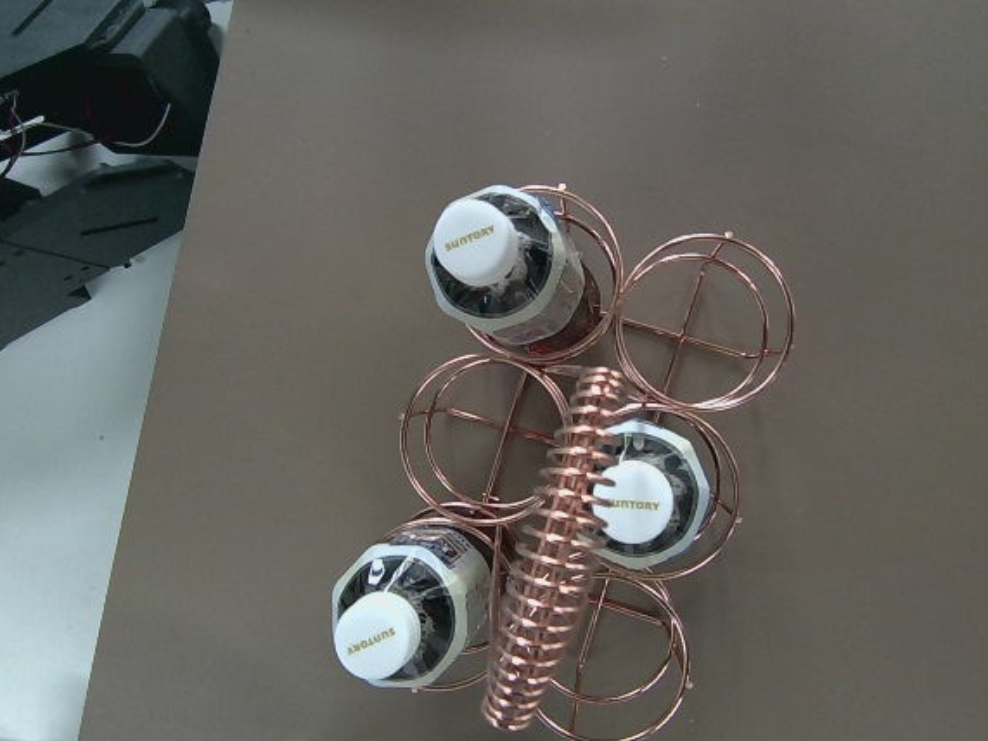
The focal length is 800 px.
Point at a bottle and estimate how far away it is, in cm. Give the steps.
Location: (410, 599)
Edge pixels: (360, 557), (458, 654)
Size in the image = sqrt((458 - 360)^2 + (654 - 557)^2) = 138 px
True size ≈ 6.1 cm
Distance from the camera = focal length * true size / size in the image = 800 * 6.1 / 138 = 35.4 cm
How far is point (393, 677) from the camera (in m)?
0.337
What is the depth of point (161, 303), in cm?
64.0
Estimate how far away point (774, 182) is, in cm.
50.7
